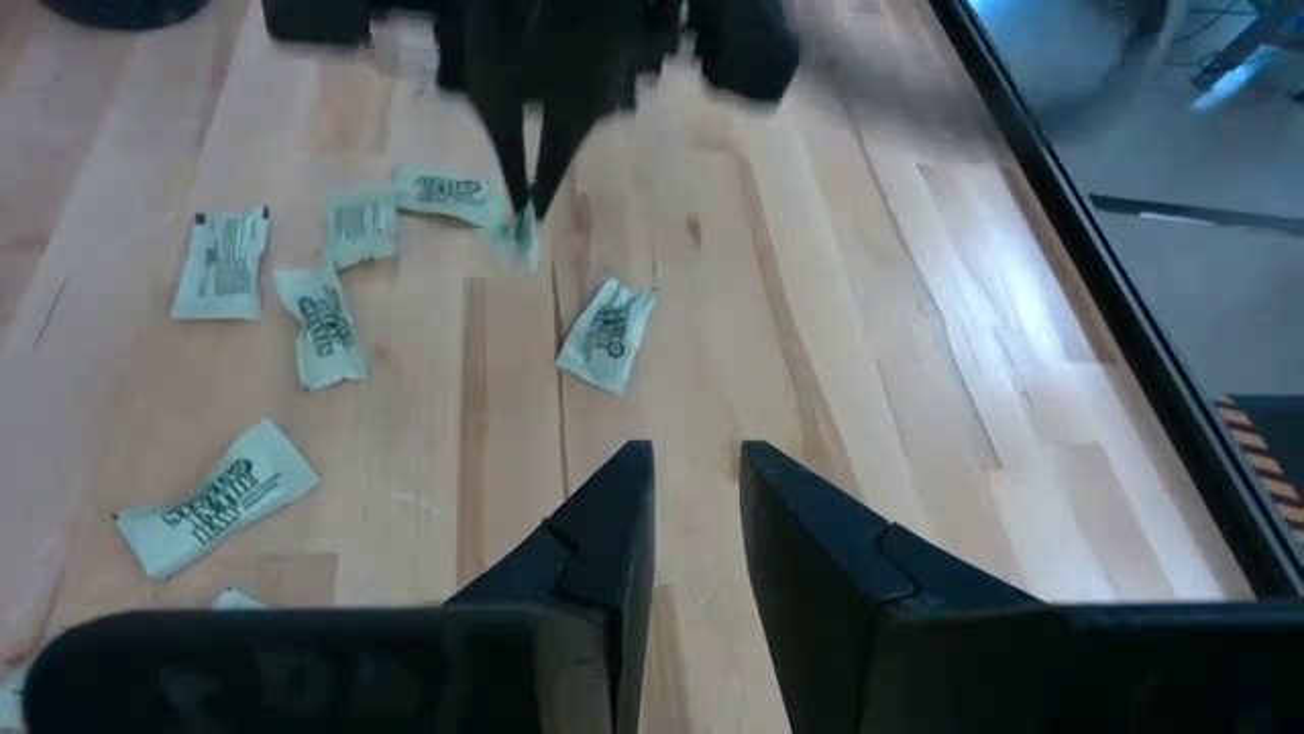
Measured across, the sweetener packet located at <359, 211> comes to 3.2 centimeters.
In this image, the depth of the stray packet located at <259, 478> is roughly 25.6 centimeters.
